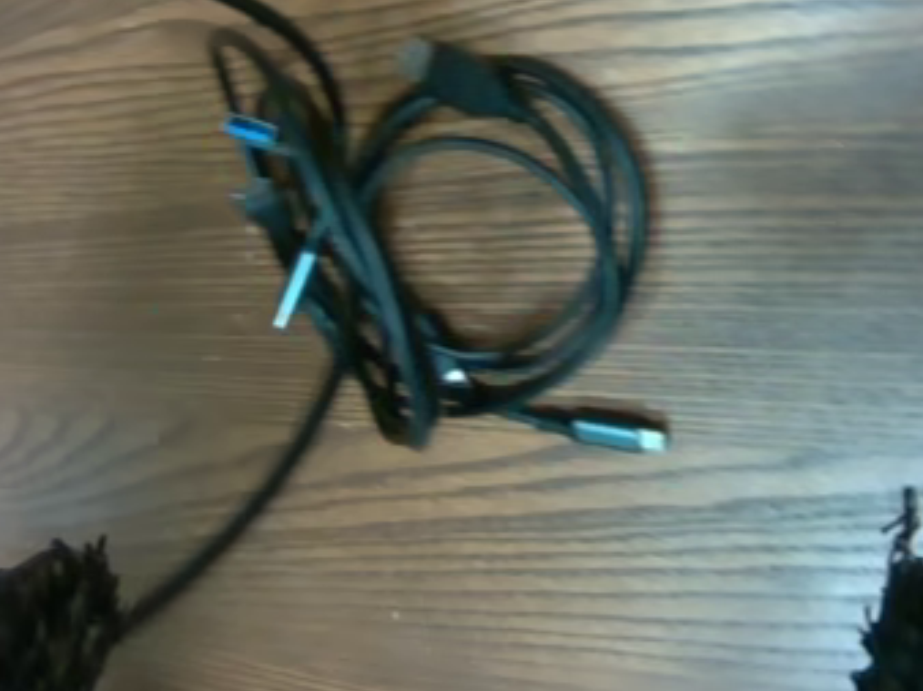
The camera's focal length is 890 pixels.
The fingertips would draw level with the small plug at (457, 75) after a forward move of 18.8 centimeters.
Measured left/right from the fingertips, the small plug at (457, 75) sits 1.4 centimeters left.
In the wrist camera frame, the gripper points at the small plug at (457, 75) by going up.
